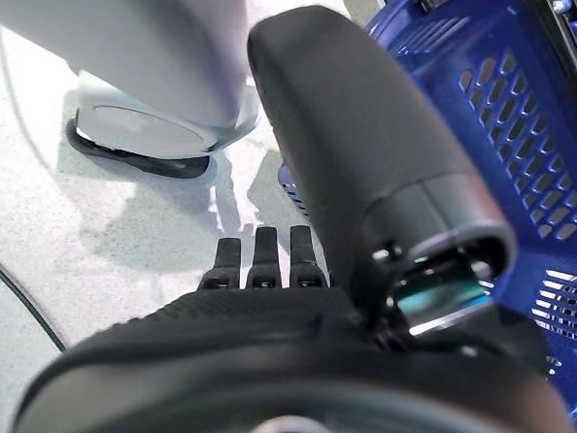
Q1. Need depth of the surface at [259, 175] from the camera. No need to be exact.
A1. about 52 cm

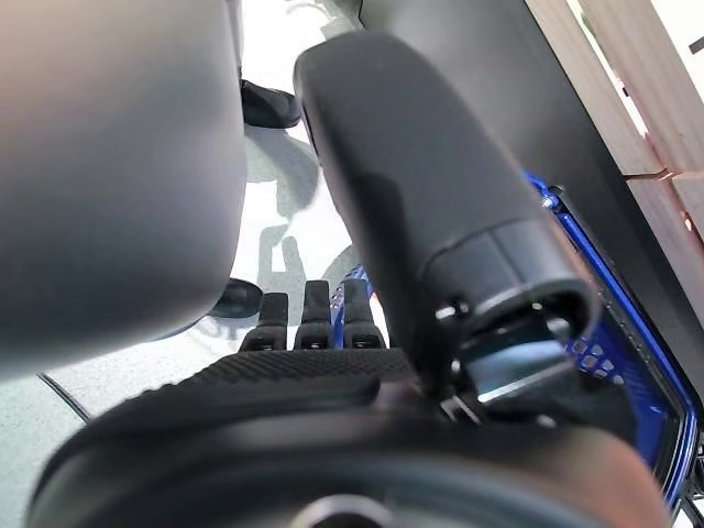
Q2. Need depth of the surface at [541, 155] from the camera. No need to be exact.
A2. about 41 cm

